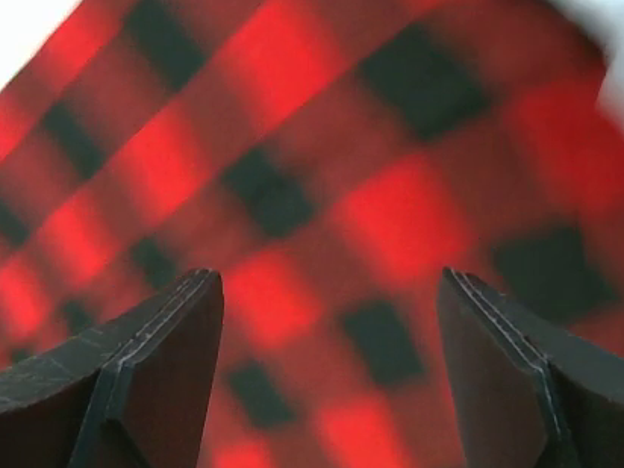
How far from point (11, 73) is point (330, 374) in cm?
22.2

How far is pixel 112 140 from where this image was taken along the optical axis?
281mm

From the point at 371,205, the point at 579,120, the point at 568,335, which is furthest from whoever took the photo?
the point at 371,205

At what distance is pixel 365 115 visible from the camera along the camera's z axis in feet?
0.711

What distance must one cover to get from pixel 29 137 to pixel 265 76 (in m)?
0.149

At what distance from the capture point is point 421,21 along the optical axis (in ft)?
0.643

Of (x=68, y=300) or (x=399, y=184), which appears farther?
(x=68, y=300)

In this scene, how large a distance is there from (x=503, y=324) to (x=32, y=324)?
1.089 feet

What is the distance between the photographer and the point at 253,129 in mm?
243

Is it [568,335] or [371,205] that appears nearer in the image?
[568,335]

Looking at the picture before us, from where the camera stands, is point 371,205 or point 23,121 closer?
point 371,205

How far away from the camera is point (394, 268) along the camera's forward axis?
0.235 meters

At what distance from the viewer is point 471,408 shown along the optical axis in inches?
4.88

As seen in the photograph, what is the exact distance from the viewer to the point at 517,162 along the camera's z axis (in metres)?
0.198

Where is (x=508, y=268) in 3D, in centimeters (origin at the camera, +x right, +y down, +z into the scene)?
(7.1, 1.3, 21.1)

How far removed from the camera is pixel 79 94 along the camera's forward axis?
28.2 centimetres

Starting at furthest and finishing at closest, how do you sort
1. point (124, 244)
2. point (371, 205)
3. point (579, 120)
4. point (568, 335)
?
point (124, 244), point (371, 205), point (579, 120), point (568, 335)

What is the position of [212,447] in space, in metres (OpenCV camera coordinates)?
(-0.053, 0.116, 0.328)

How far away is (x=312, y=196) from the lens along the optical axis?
9.51 inches

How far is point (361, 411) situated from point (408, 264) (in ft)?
0.264

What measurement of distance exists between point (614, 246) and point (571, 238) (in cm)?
1.4

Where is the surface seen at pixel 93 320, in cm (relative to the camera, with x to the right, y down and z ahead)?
(-12.1, 4.8, 33.5)

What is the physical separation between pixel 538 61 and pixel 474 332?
0.356 feet
